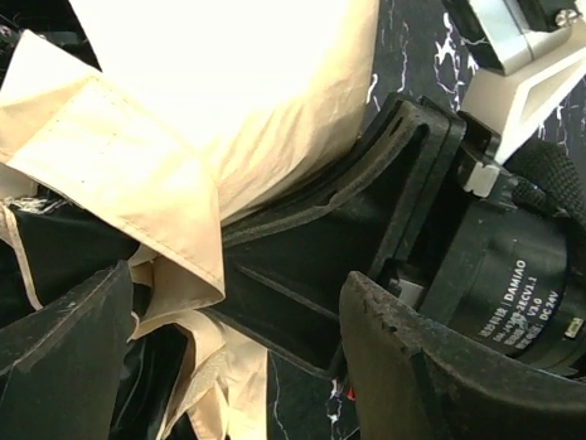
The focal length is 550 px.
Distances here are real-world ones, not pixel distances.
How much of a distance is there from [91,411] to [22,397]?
3.9 centimetres

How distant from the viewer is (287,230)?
0.196 metres

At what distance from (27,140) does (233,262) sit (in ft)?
0.323

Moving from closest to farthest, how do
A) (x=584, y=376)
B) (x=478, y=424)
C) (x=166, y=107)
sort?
(x=478, y=424), (x=166, y=107), (x=584, y=376)

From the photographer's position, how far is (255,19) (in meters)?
0.166

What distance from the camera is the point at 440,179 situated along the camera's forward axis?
0.576 feet

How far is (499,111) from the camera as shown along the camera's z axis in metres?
0.178

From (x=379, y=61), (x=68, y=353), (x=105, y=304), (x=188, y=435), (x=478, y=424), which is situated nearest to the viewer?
(x=478, y=424)

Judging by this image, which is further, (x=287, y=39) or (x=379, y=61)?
(x=379, y=61)

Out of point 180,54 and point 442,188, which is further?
point 442,188

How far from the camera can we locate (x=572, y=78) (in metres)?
0.170

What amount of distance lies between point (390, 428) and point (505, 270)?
0.095 metres

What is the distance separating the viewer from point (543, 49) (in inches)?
6.85

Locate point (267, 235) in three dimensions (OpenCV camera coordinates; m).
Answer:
(-0.010, 0.005, 0.198)

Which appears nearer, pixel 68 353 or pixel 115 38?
pixel 68 353

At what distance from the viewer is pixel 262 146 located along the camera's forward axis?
17.9 centimetres

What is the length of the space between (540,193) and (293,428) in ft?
0.628

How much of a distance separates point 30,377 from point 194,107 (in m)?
0.096

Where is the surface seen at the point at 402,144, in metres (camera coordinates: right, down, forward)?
(0.033, -0.023, 0.172)

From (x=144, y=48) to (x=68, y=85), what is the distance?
0.086 feet

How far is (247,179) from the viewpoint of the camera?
183mm

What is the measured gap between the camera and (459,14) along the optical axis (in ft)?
0.610

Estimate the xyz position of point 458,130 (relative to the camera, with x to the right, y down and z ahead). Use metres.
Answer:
(0.049, -0.027, 0.170)
